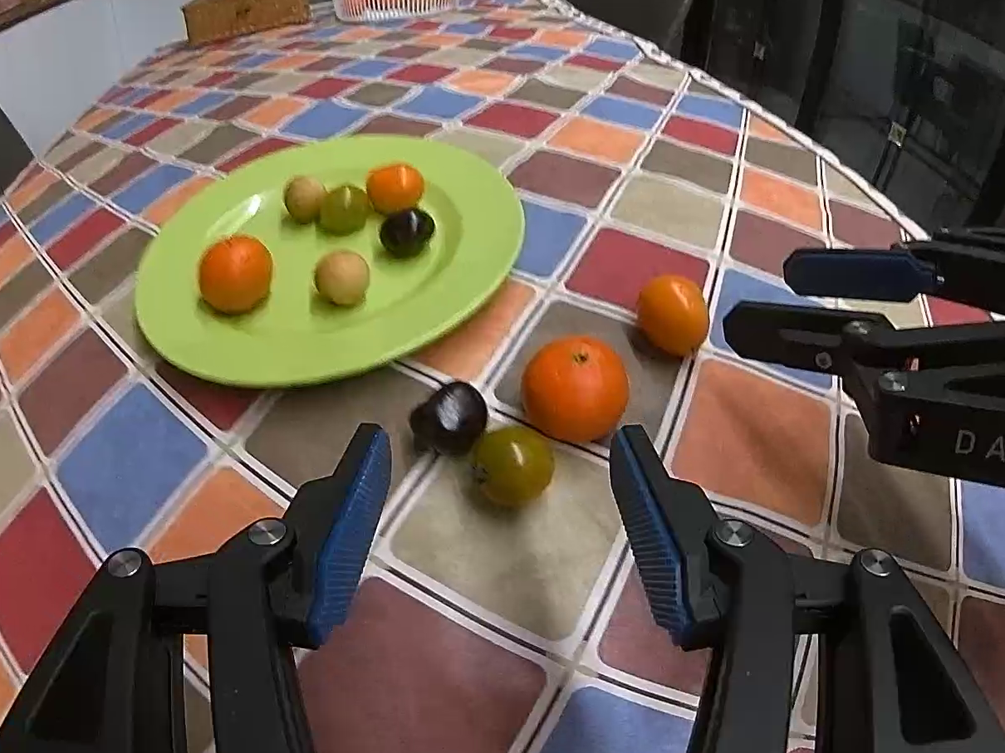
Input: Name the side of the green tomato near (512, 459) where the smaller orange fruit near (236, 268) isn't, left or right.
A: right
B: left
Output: A
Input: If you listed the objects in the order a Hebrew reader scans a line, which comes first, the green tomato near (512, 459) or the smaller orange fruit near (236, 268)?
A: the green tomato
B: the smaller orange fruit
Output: A
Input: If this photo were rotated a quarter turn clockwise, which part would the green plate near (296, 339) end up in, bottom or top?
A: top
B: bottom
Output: A
